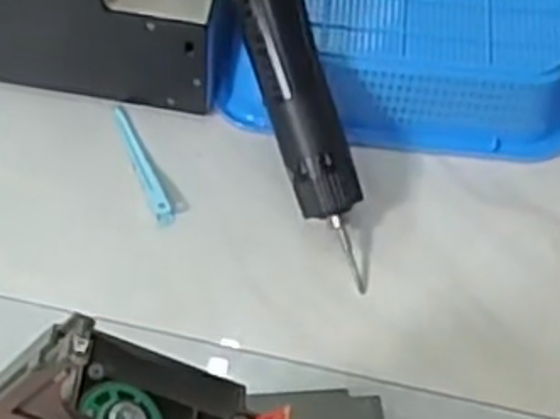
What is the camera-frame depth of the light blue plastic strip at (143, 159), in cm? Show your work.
Edge pixels: (116, 106), (170, 224)
True span across the view ~ 7.3 cm
Apparent span = sqrt((170 - 116)**2 + (224 - 106)**2) = 130 px
Focal length ~ 1020 px
Distance from the camera = focal length * true span / apparent span = 1020 * 7.3 / 130 = 57.3 cm
